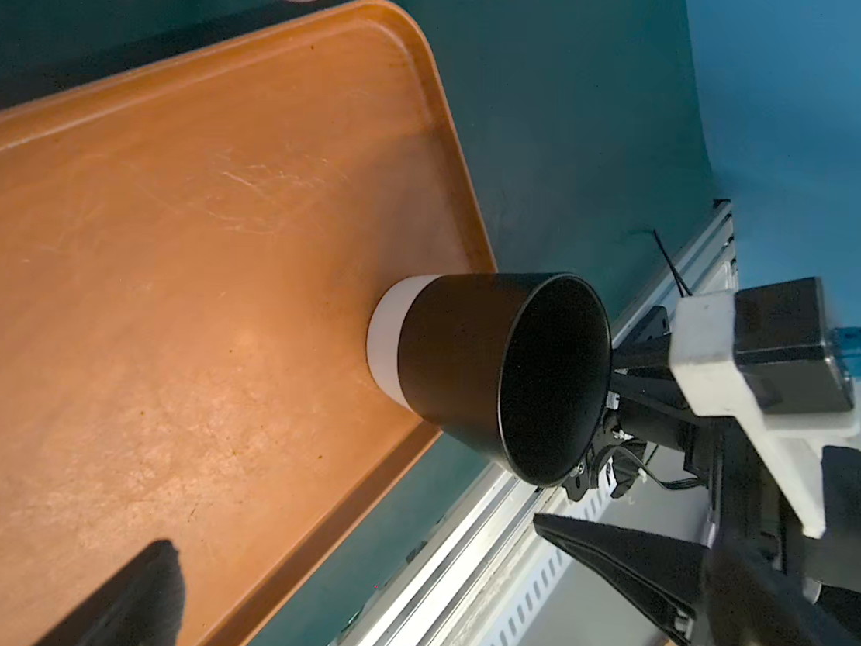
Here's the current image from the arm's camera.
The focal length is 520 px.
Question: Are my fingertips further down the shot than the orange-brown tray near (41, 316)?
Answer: Yes.

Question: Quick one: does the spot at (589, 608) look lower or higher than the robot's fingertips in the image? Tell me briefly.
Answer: The spot at (589, 608) is lower in the image.

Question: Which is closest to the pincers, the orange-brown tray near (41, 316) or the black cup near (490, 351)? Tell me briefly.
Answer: Looks like the black cup.

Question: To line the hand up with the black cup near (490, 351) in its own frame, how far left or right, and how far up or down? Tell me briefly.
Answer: It's 22 mm right and 41 mm down.

